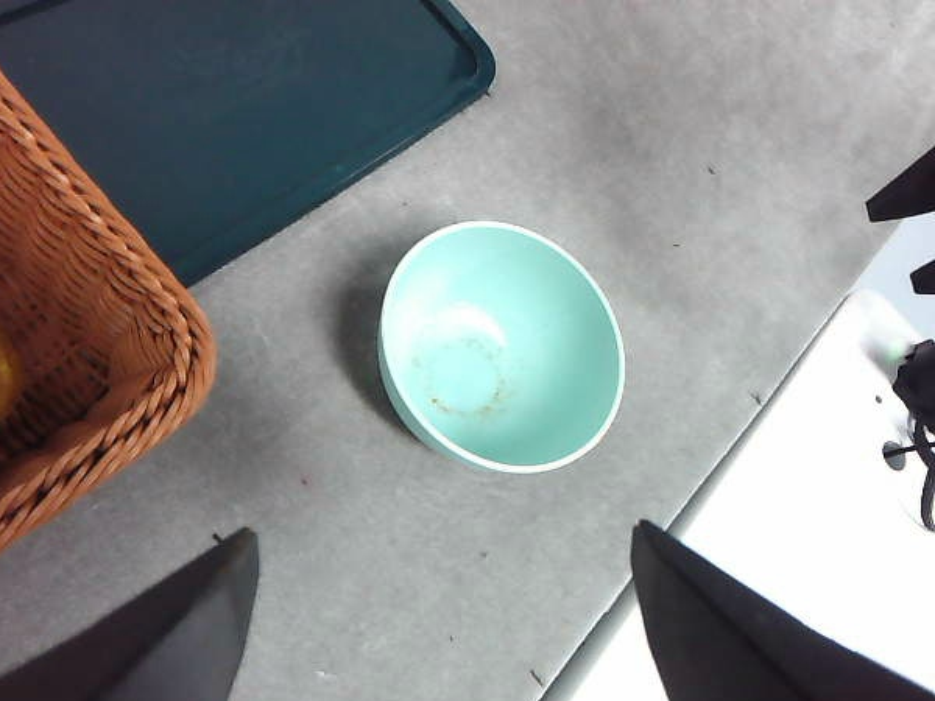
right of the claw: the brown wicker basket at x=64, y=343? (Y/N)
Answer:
N
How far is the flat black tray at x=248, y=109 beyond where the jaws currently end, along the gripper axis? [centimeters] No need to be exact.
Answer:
roughly 28 centimeters
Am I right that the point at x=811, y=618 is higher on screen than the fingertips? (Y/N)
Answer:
N
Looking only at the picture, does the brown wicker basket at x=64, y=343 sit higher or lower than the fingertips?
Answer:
higher
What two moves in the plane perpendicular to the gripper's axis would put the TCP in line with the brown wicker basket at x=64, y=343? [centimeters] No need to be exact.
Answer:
left by 16 centimeters, down by 2 centimeters
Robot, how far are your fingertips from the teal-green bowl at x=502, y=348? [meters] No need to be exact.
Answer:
roughly 0.26 meters
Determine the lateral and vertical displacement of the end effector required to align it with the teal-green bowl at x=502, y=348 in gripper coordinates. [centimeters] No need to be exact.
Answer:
right by 3 centimeters, down by 5 centimeters
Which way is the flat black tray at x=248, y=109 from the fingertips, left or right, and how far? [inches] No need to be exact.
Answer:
left by 4 inches
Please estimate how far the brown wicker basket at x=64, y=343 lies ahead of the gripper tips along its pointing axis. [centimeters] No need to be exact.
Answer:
roughly 18 centimeters
